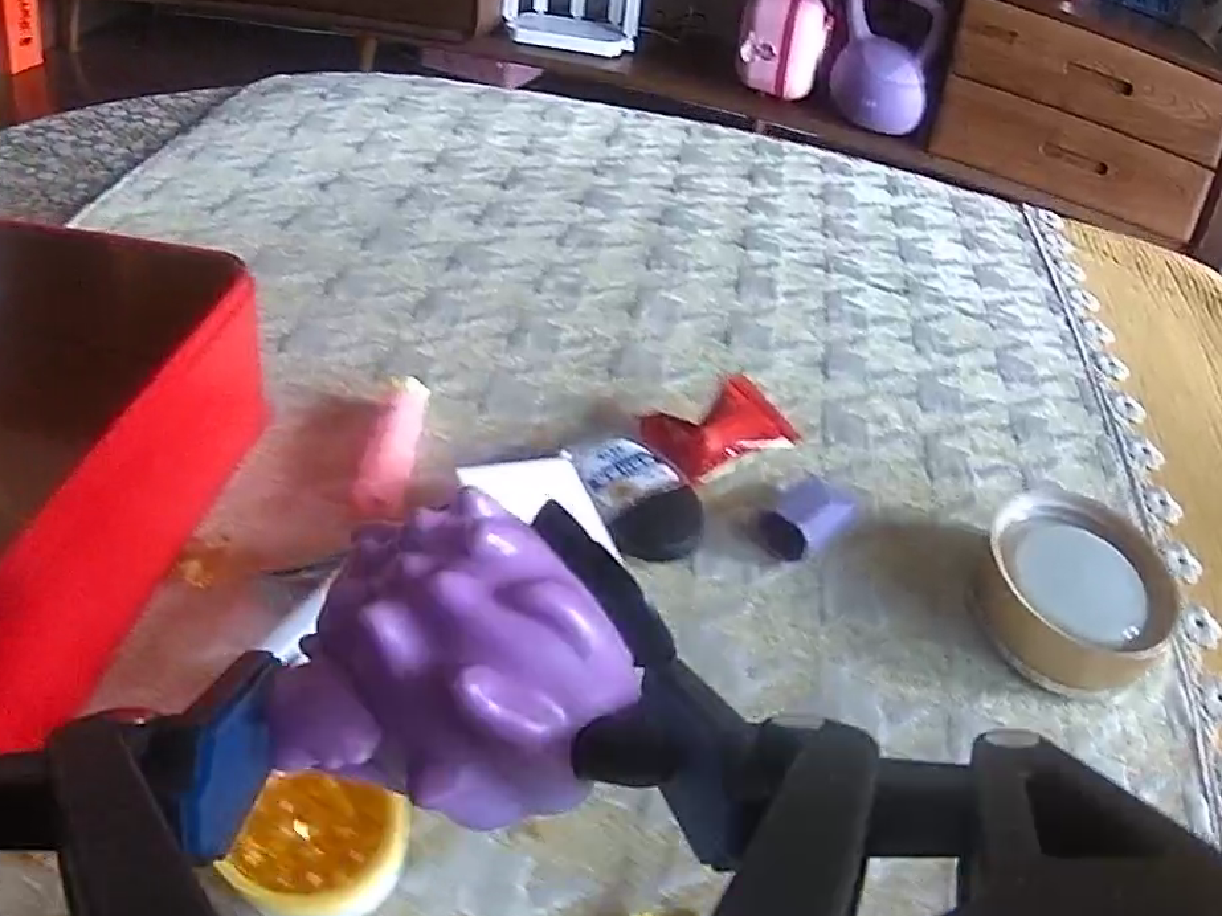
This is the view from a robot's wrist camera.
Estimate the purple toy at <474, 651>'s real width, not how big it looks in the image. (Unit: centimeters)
3.6 centimeters
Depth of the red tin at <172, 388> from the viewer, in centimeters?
27.0 centimeters
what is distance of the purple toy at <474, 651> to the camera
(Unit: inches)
4.5 inches
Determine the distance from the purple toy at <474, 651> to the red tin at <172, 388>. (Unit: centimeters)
18.2 centimeters
